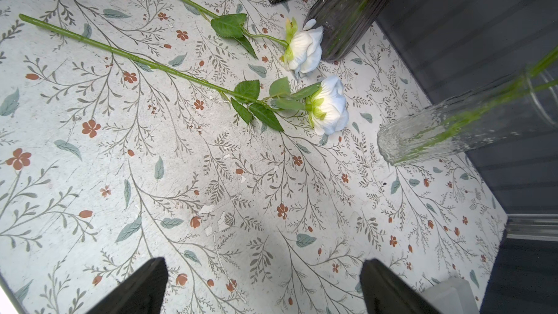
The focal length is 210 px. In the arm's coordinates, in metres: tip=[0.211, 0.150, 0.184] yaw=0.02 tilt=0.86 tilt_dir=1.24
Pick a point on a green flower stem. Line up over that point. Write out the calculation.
Green flower stem: at (38, 22)
Going straight down, the gripper lands at: (214, 242)
Offset right in the picture ≈ -0.217 m
Offset up in the picture ≈ 0.217 m
Picture right, in the arm's axes = (cos(yaw), sin(yaw)) = (cos(0.02), sin(0.02)) = (1.000, 0.020)
Picture up, in the arm's axes = (-sin(yaw), cos(yaw)) = (-0.020, 1.000)
Move = offset right × picture right + offset up × picture up = -0.217 × (1.000, 0.020) + 0.217 × (-0.020, 1.000) = (-0.221, 0.213) m
Goal = tip + move = (0.211, 0.150) + (-0.221, 0.213) = (-0.010, 0.363) m
Distance to move = √((-0.221)² + 0.213²) = 0.307 m
Lined up to begin with (within 0.02 m)? 0.307 ≥ 0.02, so no
